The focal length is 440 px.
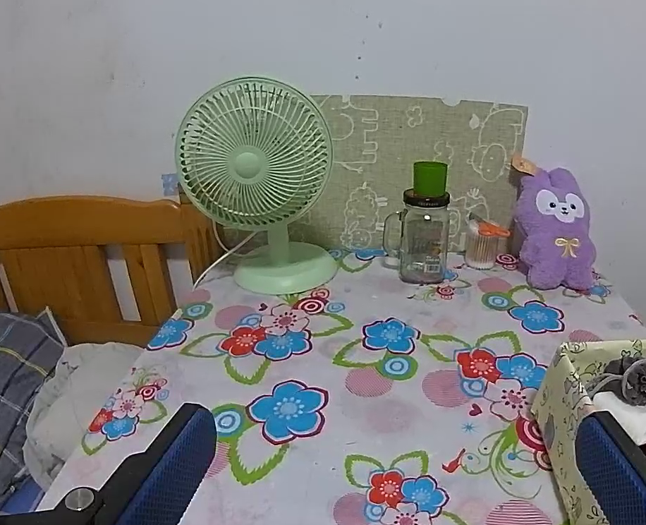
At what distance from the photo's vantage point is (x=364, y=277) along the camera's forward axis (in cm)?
70.9

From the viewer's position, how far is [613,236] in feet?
2.39

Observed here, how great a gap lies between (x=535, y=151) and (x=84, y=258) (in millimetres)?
964

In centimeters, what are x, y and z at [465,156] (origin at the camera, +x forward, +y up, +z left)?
(72.5, 19.1, -24.8)

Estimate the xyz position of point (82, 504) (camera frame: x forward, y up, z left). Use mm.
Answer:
(68, -47, 51)

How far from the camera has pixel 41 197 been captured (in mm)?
874

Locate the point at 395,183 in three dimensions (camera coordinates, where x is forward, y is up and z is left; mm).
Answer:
(765, 142, -129)

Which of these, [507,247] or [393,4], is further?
[507,247]

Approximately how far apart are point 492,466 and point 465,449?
0.03 meters

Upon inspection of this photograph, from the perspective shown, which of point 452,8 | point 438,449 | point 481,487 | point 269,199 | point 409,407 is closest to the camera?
point 481,487

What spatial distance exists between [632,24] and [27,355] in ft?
4.60

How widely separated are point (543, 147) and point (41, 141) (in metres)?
1.06

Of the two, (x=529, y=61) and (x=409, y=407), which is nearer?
(x=409, y=407)

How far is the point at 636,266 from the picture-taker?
74.2 cm

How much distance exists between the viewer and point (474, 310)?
592 mm

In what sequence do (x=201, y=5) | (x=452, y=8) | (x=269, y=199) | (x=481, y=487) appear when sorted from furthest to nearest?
1. (x=201, y=5)
2. (x=452, y=8)
3. (x=269, y=199)
4. (x=481, y=487)

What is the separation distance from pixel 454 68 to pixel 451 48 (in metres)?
0.04

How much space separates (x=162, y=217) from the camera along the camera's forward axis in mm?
811

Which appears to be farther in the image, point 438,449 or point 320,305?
point 320,305

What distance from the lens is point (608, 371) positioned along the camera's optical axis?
1.071 ft

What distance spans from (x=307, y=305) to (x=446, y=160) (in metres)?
0.36

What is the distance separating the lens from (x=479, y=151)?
0.72m

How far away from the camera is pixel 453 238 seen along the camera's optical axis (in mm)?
785
